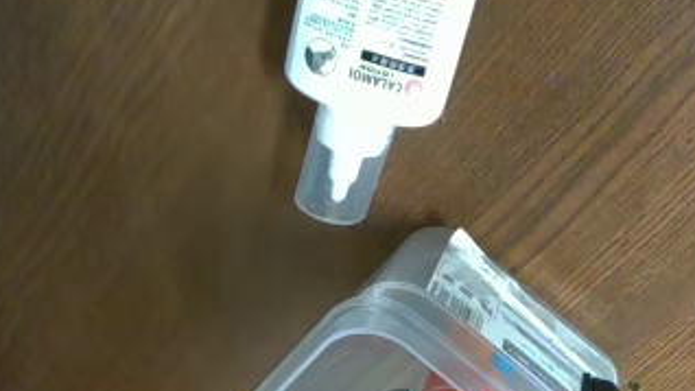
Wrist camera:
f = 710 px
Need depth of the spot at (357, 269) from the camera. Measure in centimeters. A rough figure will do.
roughly 32 centimeters
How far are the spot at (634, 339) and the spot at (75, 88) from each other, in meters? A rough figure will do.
roughly 0.27 meters
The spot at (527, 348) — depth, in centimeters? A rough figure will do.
roughly 24 centimeters
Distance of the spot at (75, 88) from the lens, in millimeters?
roughly 338 millimeters
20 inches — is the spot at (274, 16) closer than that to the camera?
yes
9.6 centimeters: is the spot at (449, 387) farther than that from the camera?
yes
